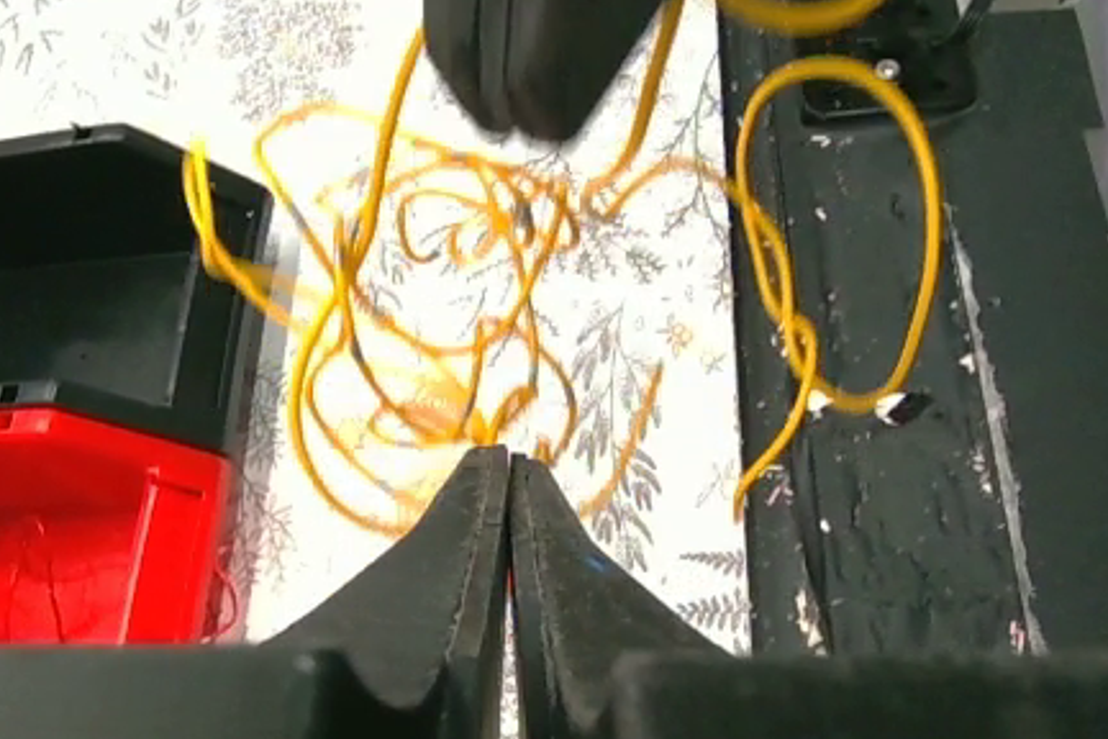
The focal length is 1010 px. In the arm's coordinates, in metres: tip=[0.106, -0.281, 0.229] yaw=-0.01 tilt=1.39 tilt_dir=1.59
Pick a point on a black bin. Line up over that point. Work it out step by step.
Black bin: at (21, 270)
Spot straight below the gripper: (635, 716)
Offset right in the picture ≈ -0.273 m
Offset up in the picture ≈ 0.202 m
Picture right, in the arm's axes = (cos(yaw), sin(yaw)) = (cos(-0.01), sin(-0.01)) = (1.000, -0.010)
Picture up, in the arm's axes = (-sin(yaw), cos(yaw)) = (0.010, 1.000)
Move = offset right × picture right + offset up × picture up = -0.273 × (1.000, -0.010) + 0.202 × (0.010, 1.000) = (-0.271, 0.205) m
Goal = tip + move = (0.106, -0.281) + (-0.271, 0.205) = (-0.165, -0.076) m
Distance to move = √((-0.271)² + 0.205²) = 0.340 m
Already lined up (within 0.02 m)? 0.340 ≥ 0.02, so no
